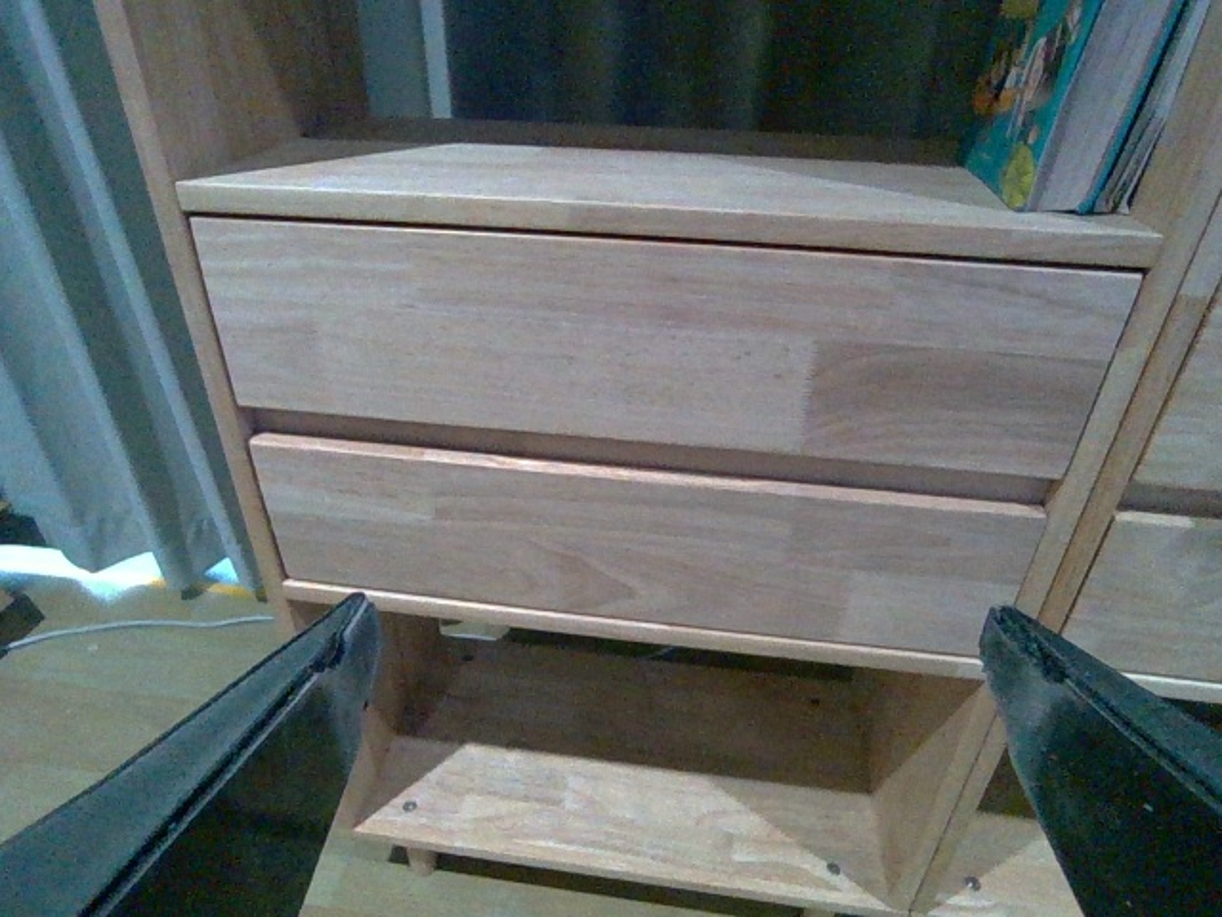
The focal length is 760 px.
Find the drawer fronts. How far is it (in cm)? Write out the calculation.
Pixel: (659, 352)
Endpoints: (221, 332), (1097, 387)
Apparent span = √((1097 − 221)² + (387 − 332)²) = 878 px
Physical span ≈ 53.7 cm
Distance = focal length × physical span / apparent span = 760 × 53.7 / 878 = 46.5 cm
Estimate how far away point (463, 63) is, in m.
0.763
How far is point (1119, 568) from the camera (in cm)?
49.2
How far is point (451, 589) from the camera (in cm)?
58.5
